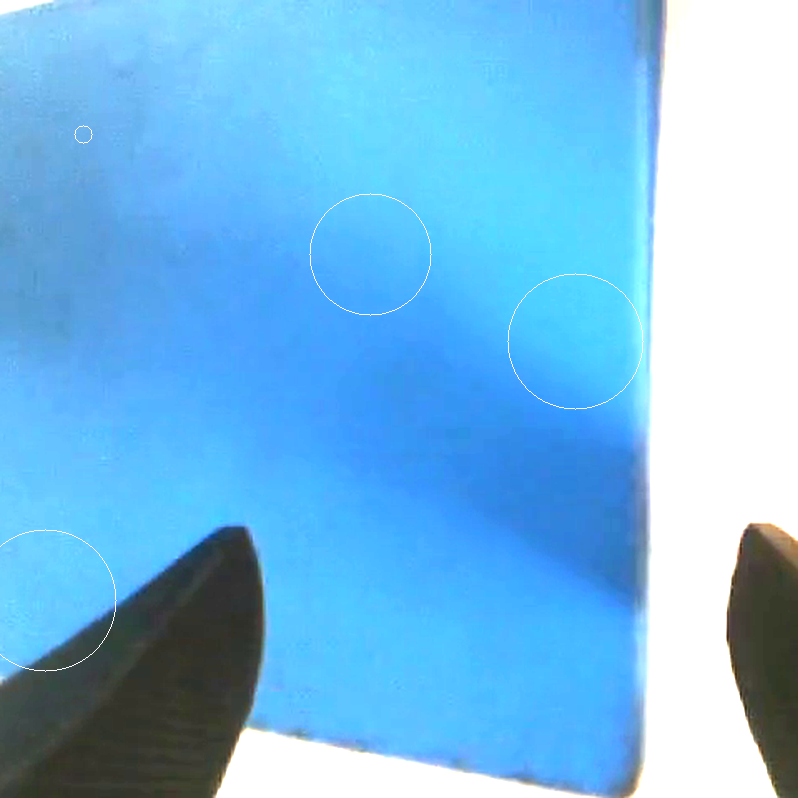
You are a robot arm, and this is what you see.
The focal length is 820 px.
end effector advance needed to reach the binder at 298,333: 66 millimetres
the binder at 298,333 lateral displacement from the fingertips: left by 41 millimetres
